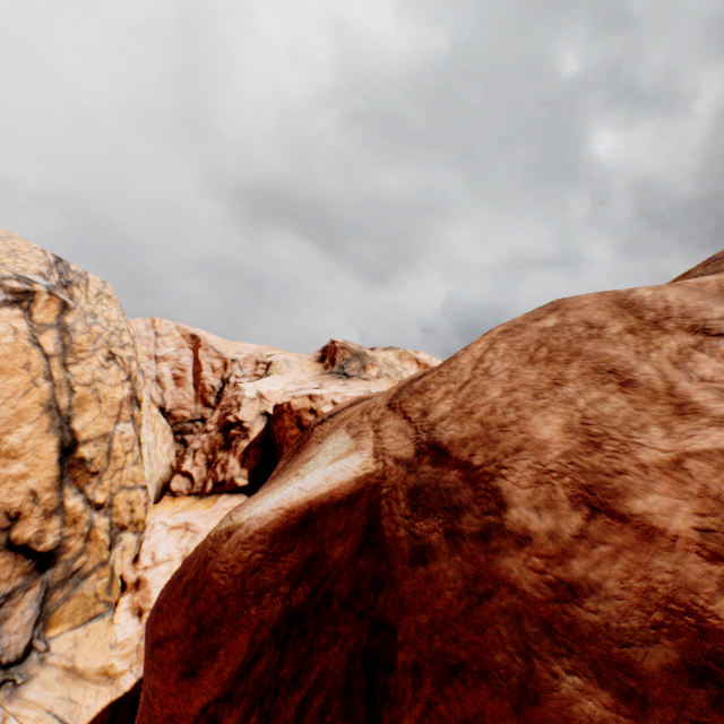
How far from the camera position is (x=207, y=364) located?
3788 centimetres

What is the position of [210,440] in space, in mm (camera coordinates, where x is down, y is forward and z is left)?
(6241, 28734, 11988)

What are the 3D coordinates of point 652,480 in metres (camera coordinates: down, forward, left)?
(0.70, 2.15, -1.73)

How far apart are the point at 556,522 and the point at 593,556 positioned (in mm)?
236

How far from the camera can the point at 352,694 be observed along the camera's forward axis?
8.83ft

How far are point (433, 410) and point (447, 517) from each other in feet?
3.66

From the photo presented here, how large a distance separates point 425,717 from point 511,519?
4.35 ft

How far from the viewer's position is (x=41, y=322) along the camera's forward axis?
17.9 meters

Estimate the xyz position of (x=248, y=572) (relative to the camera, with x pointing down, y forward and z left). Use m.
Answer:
(1.96, 3.36, 1.06)

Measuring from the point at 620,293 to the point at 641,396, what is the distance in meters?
2.09

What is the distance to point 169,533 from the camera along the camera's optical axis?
73.9ft

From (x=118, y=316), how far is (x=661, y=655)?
2980cm

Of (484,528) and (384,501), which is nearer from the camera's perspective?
(484,528)

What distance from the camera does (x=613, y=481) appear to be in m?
2.23

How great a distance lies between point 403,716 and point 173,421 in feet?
130

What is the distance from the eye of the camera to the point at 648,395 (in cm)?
276

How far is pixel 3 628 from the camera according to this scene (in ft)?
51.6

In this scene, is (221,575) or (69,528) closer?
(221,575)

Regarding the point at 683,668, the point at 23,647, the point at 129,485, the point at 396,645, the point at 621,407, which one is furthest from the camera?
the point at 129,485

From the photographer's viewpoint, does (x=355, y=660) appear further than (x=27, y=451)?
No

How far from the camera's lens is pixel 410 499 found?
2873 mm

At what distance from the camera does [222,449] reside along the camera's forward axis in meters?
27.6

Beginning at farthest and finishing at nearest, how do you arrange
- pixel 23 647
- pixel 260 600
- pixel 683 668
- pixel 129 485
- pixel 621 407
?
pixel 129 485
pixel 23 647
pixel 260 600
pixel 621 407
pixel 683 668
